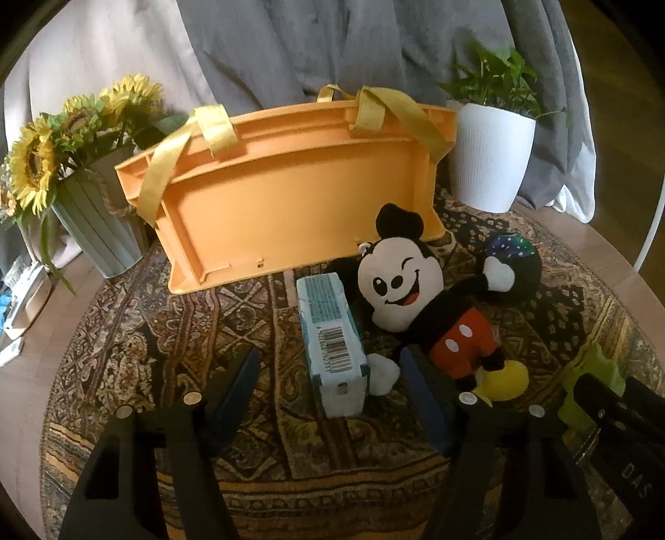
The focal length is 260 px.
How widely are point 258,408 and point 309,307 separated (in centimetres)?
7.4

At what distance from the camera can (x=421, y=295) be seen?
0.484 feet

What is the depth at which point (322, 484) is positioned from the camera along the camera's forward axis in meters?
0.10

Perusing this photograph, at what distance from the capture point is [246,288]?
0.741 feet

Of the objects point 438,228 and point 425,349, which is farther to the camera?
point 438,228

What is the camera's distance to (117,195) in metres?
0.22

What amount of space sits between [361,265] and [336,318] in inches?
2.18

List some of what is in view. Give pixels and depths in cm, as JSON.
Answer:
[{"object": "Mickey Mouse plush", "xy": [416, 291], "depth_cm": 14.8}, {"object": "white-and-teal tissue pack", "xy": [333, 328], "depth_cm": 12.2}, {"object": "dark starry pouch", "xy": [515, 258], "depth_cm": 14.9}, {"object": "orange bin", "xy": [291, 195], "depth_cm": 19.6}]

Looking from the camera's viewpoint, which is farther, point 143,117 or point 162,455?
point 143,117

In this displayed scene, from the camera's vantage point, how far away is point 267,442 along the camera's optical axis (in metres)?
0.12

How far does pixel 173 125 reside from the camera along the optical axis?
0.25 metres

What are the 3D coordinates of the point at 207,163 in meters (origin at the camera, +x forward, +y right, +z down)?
(0.155, -0.088, -0.086)

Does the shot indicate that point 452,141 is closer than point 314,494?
No

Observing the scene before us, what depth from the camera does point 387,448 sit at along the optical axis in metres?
0.12

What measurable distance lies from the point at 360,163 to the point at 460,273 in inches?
5.34

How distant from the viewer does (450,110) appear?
0.16m

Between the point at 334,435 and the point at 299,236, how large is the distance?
0.539 feet

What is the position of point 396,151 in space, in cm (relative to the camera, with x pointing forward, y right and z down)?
(18.4, 5.4, -10.7)
